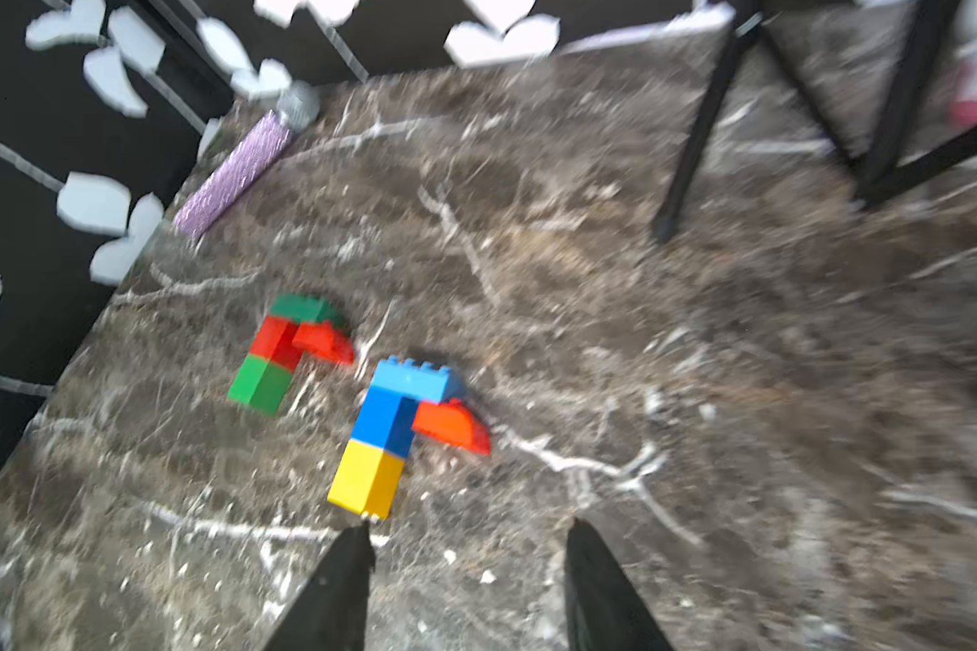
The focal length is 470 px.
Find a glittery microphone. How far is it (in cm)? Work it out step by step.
Pixel: (293, 115)
Edge pixels: (184, 233), (313, 90)
Span in the image = √((313 - 184)² + (233 - 90)²) = 193 px
Actual span ≈ 24.1 cm
Depth = focal length × actual span / span in the image = 470 × 24.1 / 193 = 58.7 cm
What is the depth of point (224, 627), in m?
0.35
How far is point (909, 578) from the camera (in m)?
0.22
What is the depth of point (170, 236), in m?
0.67
